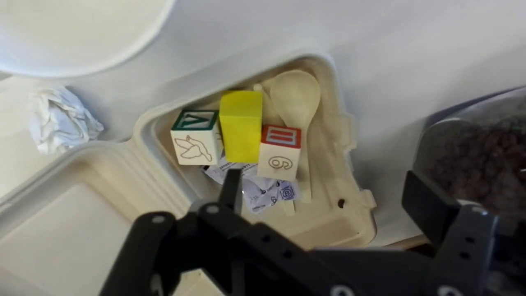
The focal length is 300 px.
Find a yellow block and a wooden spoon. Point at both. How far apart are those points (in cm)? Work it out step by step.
Yellow block: at (241, 127), depth ≈ 21.6 cm
Wooden spoon: at (295, 99), depth ≈ 22.5 cm
Difference in the image plane ≈ 4.5 cm
Depth difference = 22.5 - 21.6 = 0.9 cm
Total distance = sqrt(difference in the image plane^2 + depth difference^2) = sqrt(4.5^2 + 0.9^2) = 4.6 cm
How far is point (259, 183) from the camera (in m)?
0.264
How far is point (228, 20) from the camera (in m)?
0.198
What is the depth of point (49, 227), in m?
0.237
